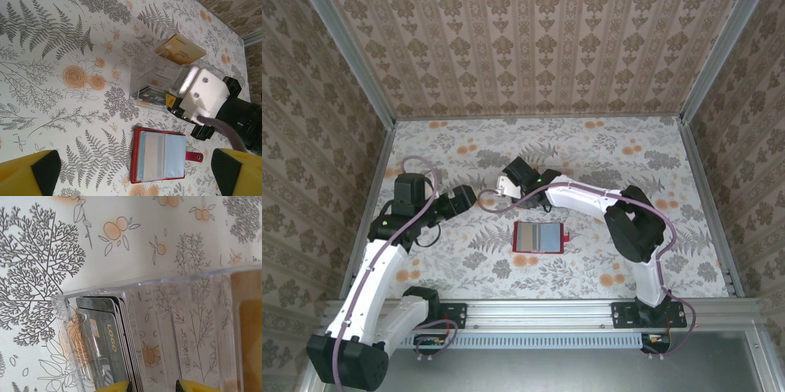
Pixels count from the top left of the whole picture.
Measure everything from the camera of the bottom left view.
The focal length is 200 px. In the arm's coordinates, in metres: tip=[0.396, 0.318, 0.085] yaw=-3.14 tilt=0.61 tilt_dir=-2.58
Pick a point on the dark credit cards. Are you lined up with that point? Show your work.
Dark credit cards: at (109, 340)
Spot straight below the gripper: (144, 381)
Offset right in the image ≈ -0.014 m
Offset up in the image ≈ 0.021 m
Image right, in the arm's axes = (cos(yaw), sin(yaw)) = (cos(-3.14), sin(-3.14)) = (-1.000, -0.002)
Image up, in the arm's axes = (-sin(yaw), cos(yaw)) = (0.002, -1.000)
Move = offset right · image right + offset up · image up = -0.014 · (-1.000, -0.002) + 0.021 · (0.002, -1.000) = (0.014, -0.021) m
Target = tip + move = (0.396, 0.318) + (0.014, -0.021) = (0.410, 0.297) m
Distance to move = √(0.014² + (-0.021)²) = 0.025 m
Lined up (within 0.02 m)? 0.025 ≥ 0.02, so no
